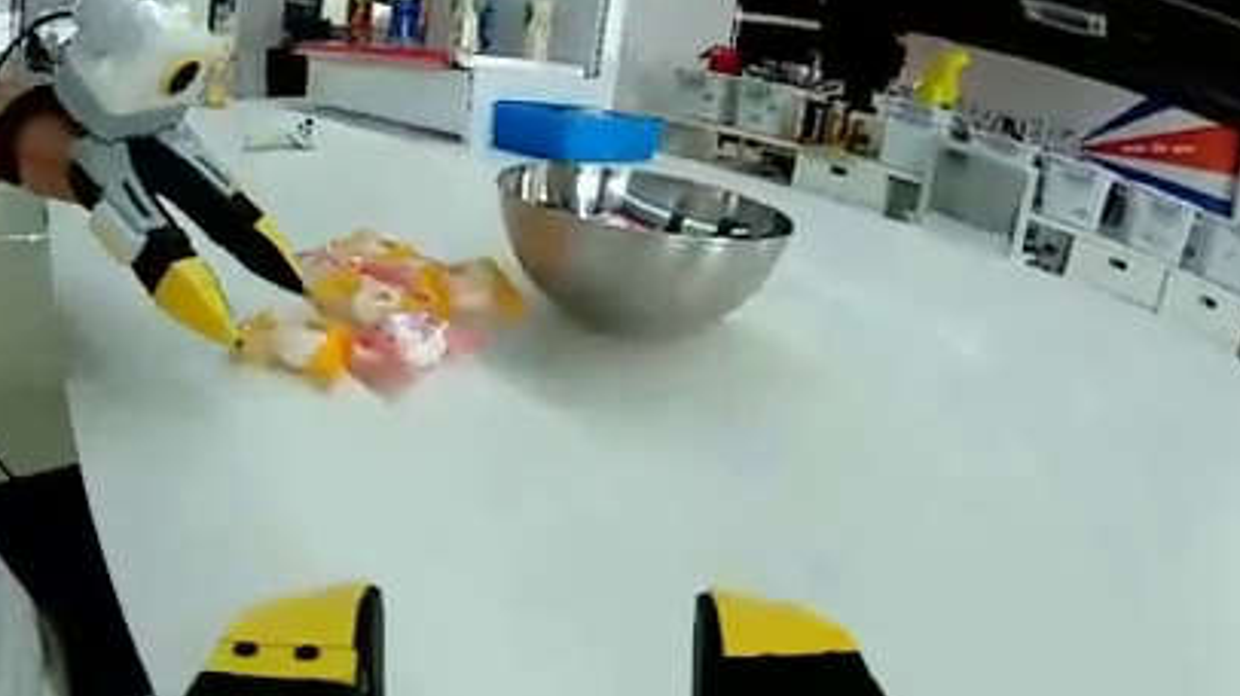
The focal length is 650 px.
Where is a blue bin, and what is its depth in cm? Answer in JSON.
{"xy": [539, 129], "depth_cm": 109.8}
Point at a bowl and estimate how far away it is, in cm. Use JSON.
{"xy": [639, 251], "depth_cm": 34.0}
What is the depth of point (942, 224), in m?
2.079
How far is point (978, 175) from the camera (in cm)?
195.0
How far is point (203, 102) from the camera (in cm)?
146.3
